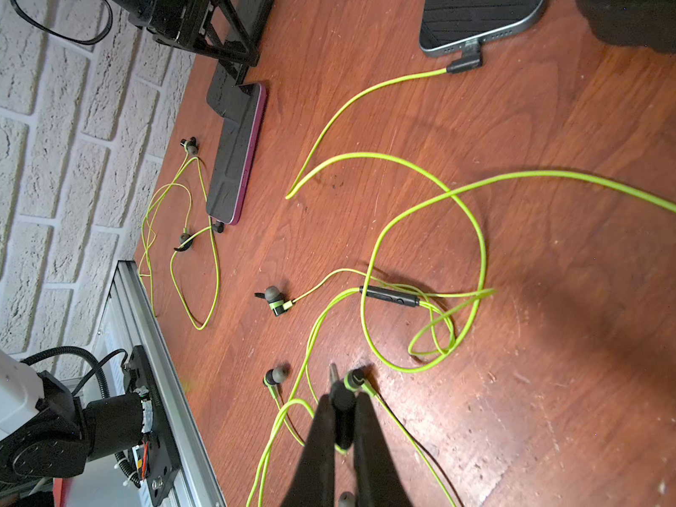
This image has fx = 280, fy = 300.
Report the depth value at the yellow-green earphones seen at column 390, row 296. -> 17.4 cm
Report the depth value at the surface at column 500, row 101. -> 15.1 cm
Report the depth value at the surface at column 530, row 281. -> 13.5 cm
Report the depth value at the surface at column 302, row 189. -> 24.8 cm
